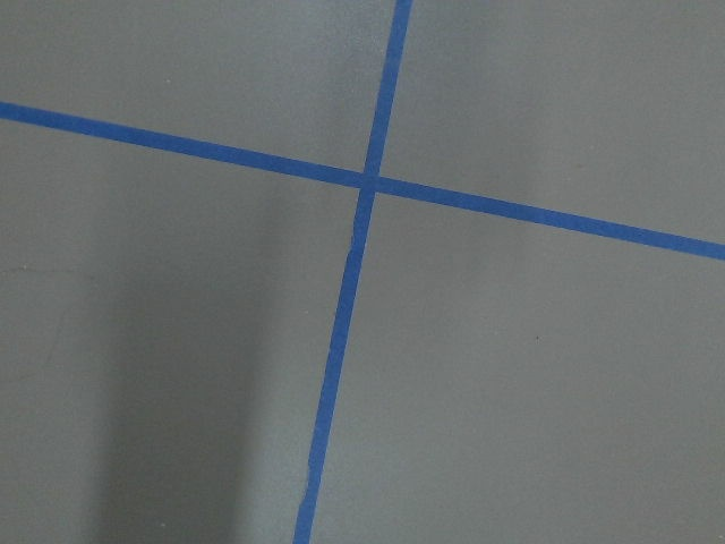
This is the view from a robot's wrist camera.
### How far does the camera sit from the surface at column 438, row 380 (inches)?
13.3

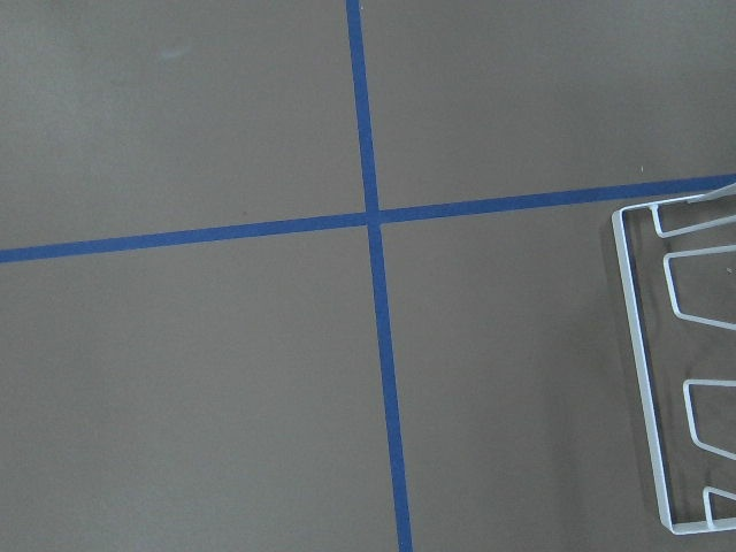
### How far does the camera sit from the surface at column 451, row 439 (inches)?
15.5

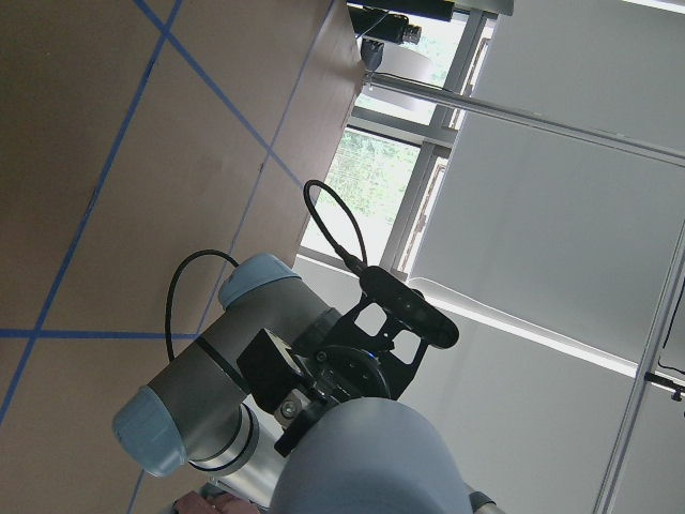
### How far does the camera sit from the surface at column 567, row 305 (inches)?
85.1

